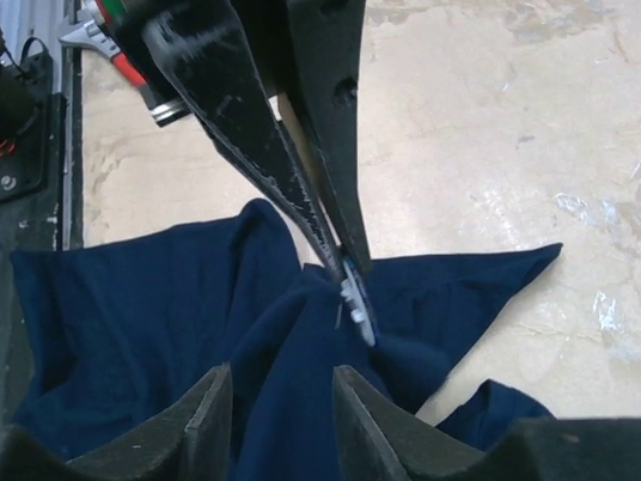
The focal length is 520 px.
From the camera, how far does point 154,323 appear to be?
384 mm

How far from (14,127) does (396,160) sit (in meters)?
0.380

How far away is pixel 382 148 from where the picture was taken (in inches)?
16.53

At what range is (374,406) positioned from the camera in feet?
0.349

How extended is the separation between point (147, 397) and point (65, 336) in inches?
3.77

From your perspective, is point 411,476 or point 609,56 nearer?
point 411,476

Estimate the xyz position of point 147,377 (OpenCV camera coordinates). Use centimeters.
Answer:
(-12.2, 9.6, 35.8)

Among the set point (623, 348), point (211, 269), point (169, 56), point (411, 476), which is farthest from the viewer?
point (211, 269)

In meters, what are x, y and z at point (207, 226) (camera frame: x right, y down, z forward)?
(-0.092, -0.011, 0.417)

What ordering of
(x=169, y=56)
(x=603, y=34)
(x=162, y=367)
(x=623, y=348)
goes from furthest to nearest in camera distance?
(x=603, y=34), (x=162, y=367), (x=623, y=348), (x=169, y=56)

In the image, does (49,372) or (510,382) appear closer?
(510,382)

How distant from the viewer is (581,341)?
321 millimetres

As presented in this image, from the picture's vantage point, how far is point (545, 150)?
1.272ft

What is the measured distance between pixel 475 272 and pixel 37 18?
0.609 m

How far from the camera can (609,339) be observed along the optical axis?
319 mm

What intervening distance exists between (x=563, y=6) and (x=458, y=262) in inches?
10.06

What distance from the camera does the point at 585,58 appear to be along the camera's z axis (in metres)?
0.418

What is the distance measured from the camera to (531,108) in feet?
1.336

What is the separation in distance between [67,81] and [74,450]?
1.304 ft

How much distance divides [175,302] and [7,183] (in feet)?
0.764

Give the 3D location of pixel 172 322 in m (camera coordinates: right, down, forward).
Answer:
(-0.111, 0.061, 0.382)

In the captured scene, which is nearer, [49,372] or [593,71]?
[49,372]

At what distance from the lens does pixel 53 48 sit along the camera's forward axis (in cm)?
58.8
